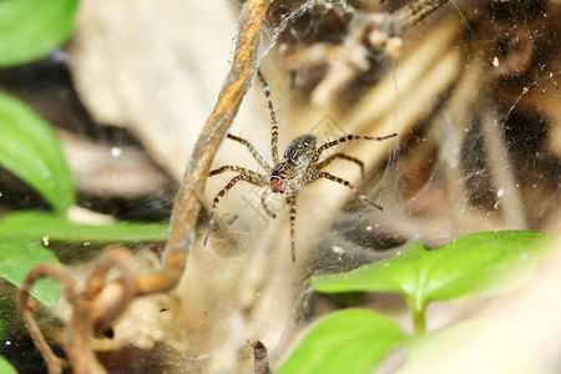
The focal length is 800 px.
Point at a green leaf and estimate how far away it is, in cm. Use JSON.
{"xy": [444, 268], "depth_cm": 11.9}
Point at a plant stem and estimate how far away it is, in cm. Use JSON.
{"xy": [418, 316], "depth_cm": 11.8}
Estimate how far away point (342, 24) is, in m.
0.18
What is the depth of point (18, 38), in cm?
17.3
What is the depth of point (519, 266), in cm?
11.5
